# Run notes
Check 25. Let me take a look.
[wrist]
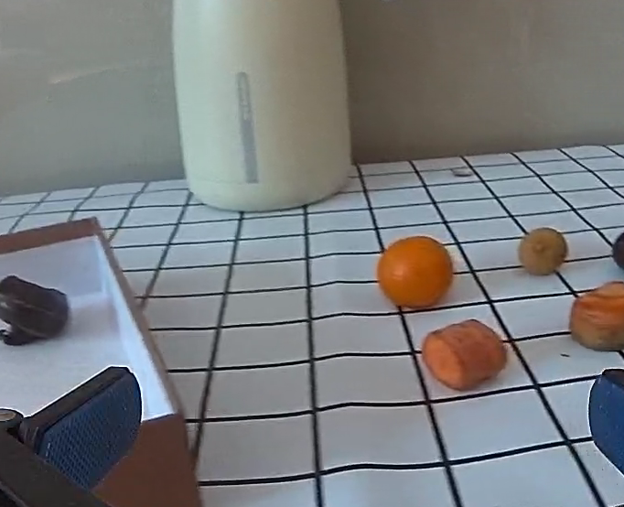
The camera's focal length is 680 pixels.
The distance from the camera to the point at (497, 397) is 11.0 inches.
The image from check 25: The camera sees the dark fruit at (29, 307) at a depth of 13.0 inches.
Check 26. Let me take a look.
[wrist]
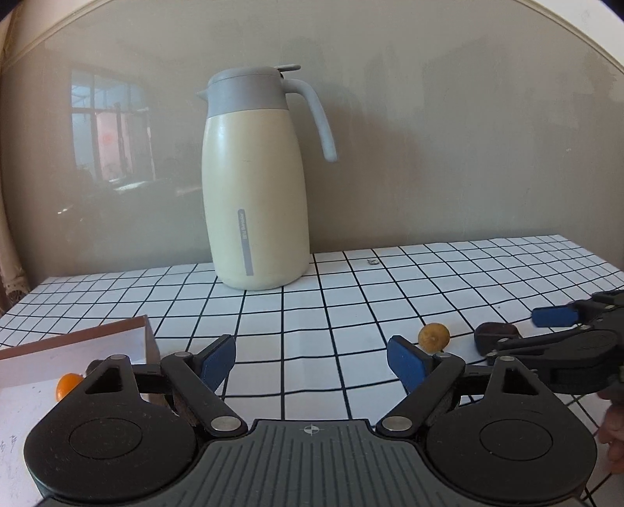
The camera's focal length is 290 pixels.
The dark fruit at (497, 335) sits 8.4 inches from the camera.
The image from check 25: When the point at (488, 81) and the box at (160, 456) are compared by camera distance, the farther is the point at (488, 81).
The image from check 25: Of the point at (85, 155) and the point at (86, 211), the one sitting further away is the point at (85, 155).
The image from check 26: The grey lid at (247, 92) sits 11.0 inches from the camera.
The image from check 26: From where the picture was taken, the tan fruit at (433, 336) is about 9.1 inches away.
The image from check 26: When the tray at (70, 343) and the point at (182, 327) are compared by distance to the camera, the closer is the tray at (70, 343).
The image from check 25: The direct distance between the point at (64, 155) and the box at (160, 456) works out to 19.4 inches.
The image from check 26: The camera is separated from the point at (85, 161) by 15.3 inches.
